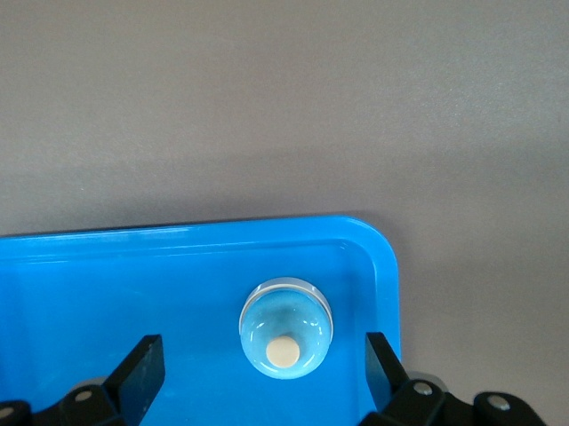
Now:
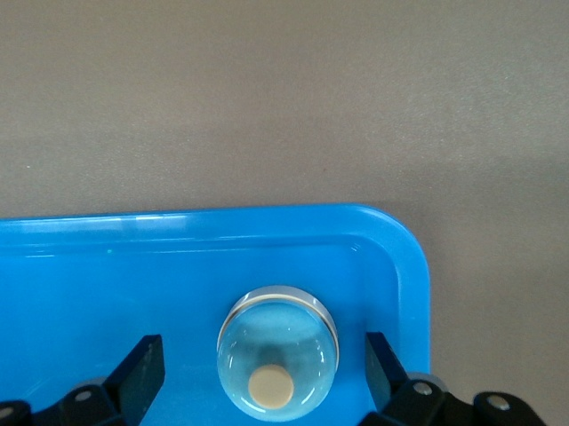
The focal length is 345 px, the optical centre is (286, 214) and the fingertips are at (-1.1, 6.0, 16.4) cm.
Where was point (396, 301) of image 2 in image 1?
[374, 286]
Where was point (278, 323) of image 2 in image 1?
[286, 305]
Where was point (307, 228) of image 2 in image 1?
[306, 234]
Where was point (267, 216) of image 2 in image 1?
[275, 226]
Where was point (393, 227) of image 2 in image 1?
[370, 233]
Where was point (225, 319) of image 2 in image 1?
[243, 304]
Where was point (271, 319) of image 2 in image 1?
[281, 303]
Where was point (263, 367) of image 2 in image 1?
[276, 339]
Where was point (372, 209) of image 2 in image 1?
[355, 220]
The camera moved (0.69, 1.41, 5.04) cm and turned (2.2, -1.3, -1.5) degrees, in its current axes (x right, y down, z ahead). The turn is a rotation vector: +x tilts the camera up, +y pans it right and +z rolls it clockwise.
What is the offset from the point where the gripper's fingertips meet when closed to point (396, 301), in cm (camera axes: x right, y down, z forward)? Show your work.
In image 1: (374, 286)
Lens distortion: small
With the camera's turn undone = (374, 286) rotated by (-2.2, 1.3, 1.5) degrees = (381, 303)
Disparity in x = 381 − 396 = -15 px
Pixels from centre = 381 − 286 = 95 px
Depth = (focal length × move right − pixels from centre × move ahead) / disparity = (345 × 0.69 − 95 × 5.04) / (-15) = (238.05 − 478.8) / (-15) = -240.75 / (-15) = 16.1 cm
Right of the camera = (x − centre x) × depth / focal length = (396 − 286) × 16.1 / 345 = 5.1 cm
Down from the camera = (y − centre y) × depth / focal length = (301 − 214) × 16.1 / 345 = 4.1 cm
From the fingertips = (right, down, depth) − fingertips = (5.1, 4.1, 16.1) − (-1.1, 6.0, 16.4) = (6.2, -1.9, -0.3) cm
Between the fingers? no
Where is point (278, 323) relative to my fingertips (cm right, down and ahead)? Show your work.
In image 1: (286, 305)
Lens distortion: small
With the camera's turn undone = (286, 305) rotated by (-2.2, 1.3, 1.5) degrees = (291, 319)
Disparity in x = 291 − 278 = 13 px
Pixels from centre = 291 − 286 = 5 px
Depth = (focal length × move right − pixels from centre × move ahead) / disparity = (345 × 0.69 − 5 × 5.04) / 13 = (238.05 − 25.2) / 13 = 212.85 / 13 = 16.4 cm
Right of the camera = (x − centre x) × depth / focal length = (278 − 286) × 16.4 / 345 = -0.4 cm
Down from the camera = (y − centre y) × depth / focal length = (323 − 214) × 16.4 / 345 = 5.2 cm
From the fingertips = (right, down, depth) − fingertips = (-0.4, 5.2, 16.4) − (-1.1, 6.0, 16.4) = (0.7, -0.8, 0.0) cm
Between the fingers? yes
